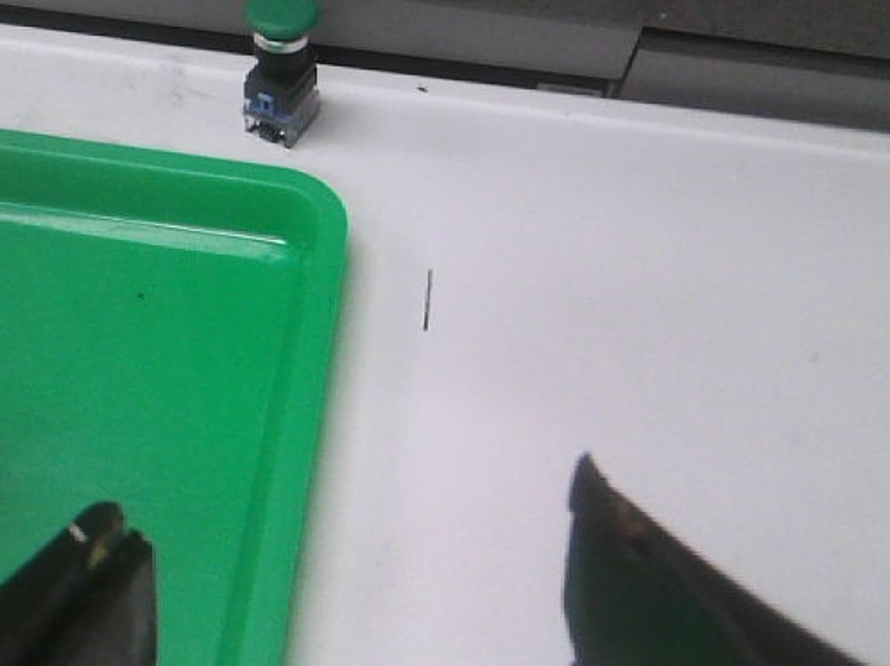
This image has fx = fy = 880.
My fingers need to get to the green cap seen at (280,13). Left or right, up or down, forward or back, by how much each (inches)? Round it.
1 in left, 2 in up and 14 in forward

